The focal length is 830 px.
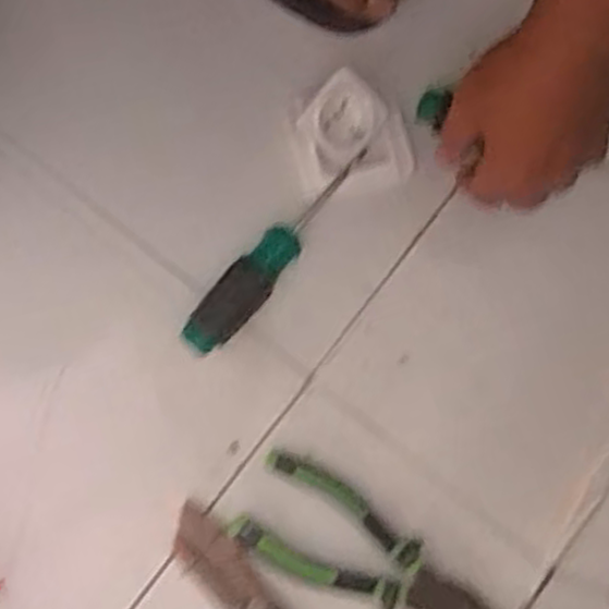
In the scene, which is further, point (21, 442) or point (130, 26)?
point (130, 26)

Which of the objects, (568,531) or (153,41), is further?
(153,41)

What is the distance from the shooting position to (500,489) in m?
0.54

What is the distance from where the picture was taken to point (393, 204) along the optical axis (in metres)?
0.57

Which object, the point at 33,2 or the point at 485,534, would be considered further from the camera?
the point at 33,2

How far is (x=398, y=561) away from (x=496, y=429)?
106 millimetres

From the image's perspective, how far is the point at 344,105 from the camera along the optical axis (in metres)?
0.57

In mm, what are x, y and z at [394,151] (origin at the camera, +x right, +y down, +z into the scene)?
(62, -106, 570)

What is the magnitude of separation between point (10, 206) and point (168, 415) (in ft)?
0.59

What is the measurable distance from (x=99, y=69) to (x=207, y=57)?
0.258 ft

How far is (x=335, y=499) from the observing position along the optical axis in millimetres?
525

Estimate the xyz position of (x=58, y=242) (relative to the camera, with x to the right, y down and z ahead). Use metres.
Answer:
(-0.168, -0.042, 0.558)

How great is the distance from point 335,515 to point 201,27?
353mm

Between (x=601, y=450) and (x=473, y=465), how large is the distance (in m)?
0.08

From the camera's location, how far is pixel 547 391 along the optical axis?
555 millimetres

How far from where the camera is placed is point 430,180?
56.9 centimetres

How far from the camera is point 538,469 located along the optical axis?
54.4 cm

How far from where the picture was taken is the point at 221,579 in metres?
0.52

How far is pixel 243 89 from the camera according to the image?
586 mm

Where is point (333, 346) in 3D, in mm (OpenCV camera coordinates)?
(19, 28, 555)

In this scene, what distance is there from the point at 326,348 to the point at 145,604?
0.19m
